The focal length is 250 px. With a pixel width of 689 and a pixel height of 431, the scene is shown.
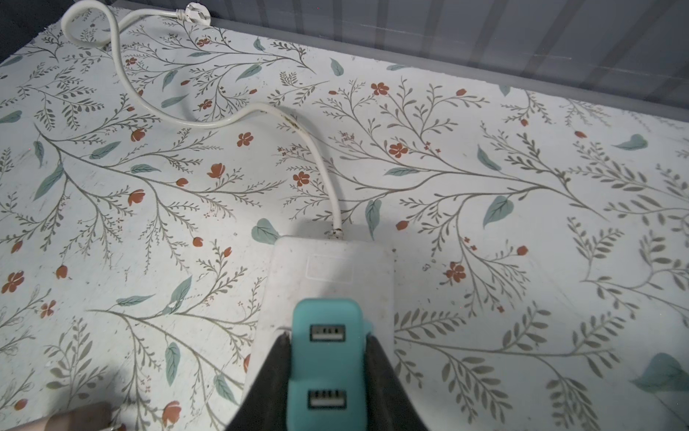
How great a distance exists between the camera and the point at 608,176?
211mm

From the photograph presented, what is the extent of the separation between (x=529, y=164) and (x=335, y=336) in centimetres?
21.9

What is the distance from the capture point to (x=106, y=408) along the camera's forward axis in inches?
5.82

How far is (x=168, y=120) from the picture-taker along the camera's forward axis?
0.752ft

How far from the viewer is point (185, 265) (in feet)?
0.612

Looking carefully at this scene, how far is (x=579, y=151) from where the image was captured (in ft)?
0.725

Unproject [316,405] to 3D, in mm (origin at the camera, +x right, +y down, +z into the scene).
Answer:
(-9, 55, 79)

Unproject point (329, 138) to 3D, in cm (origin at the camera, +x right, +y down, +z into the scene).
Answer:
(-1.5, -6.9, 23.4)

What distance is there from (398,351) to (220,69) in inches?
12.74

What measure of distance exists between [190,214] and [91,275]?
84 mm

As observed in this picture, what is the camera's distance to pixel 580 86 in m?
0.277

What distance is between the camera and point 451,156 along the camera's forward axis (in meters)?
0.222

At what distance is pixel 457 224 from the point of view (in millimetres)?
197

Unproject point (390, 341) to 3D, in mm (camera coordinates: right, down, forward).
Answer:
(24, 62, 136)

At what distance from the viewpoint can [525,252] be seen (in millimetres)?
188

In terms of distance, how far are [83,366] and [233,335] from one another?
0.340 feet

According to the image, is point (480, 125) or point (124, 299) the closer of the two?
point (124, 299)

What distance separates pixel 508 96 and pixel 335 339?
272 millimetres

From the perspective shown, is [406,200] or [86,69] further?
[86,69]

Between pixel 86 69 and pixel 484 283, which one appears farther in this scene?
pixel 86 69

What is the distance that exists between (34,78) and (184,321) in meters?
0.386

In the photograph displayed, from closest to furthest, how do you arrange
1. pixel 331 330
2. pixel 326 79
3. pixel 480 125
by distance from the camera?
1. pixel 331 330
2. pixel 480 125
3. pixel 326 79

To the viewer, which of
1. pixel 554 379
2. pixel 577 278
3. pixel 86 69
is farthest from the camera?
pixel 86 69
